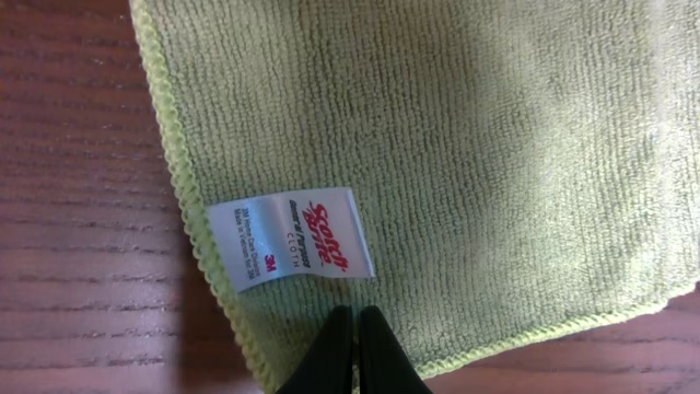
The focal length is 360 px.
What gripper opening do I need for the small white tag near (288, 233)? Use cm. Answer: 2.1
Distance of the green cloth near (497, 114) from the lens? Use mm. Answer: 100
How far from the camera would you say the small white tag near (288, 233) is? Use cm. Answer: 9.1
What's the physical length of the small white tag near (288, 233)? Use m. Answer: 0.037
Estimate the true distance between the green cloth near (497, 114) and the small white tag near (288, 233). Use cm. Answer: 6.7
